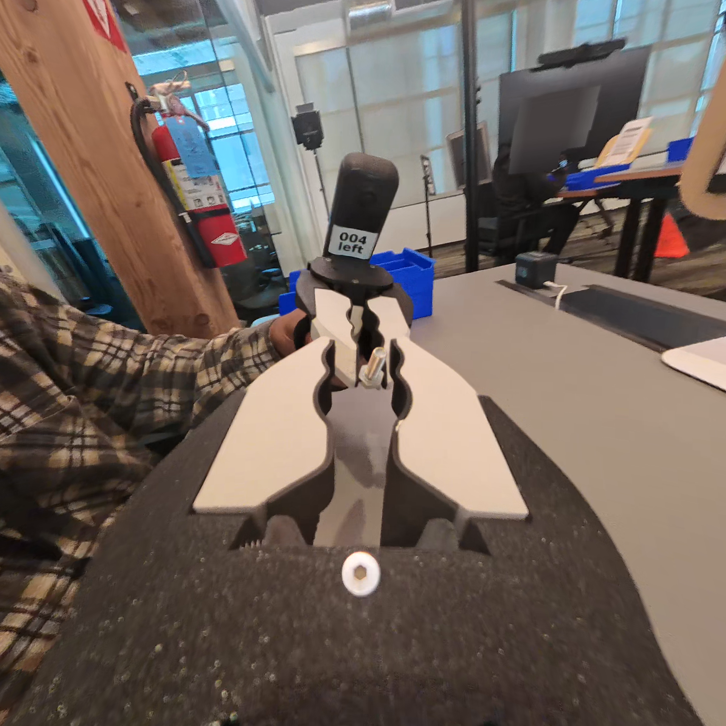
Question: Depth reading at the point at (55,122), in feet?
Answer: 1.9 ft.

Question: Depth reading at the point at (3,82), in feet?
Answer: 8.5 ft.

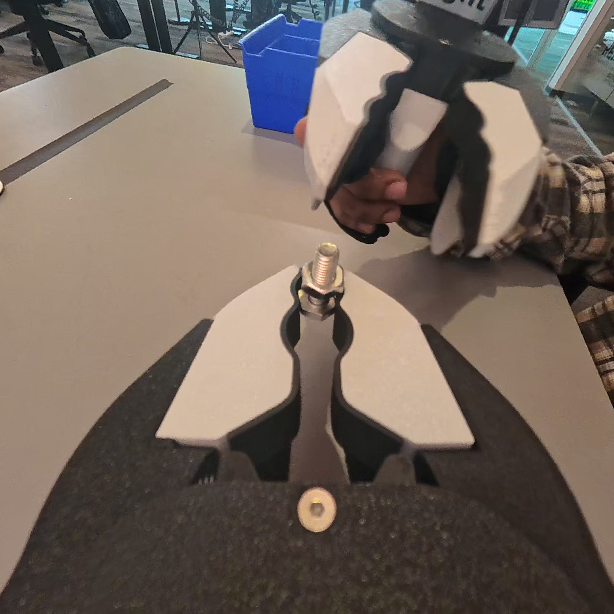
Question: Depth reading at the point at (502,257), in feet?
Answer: 1.1 ft.

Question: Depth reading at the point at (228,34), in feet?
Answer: 10.5 ft.

